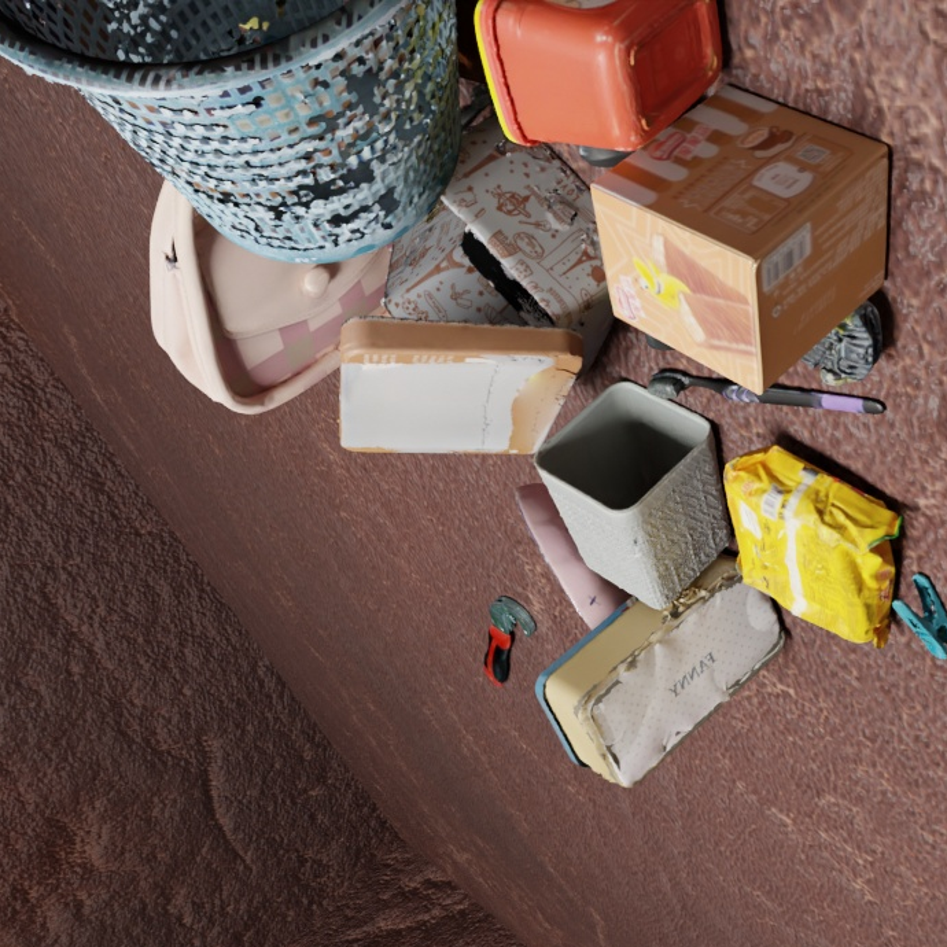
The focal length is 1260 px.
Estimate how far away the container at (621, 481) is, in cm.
83.0
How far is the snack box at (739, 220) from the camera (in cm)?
56.6
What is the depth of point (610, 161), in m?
0.631
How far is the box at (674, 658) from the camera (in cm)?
86.2
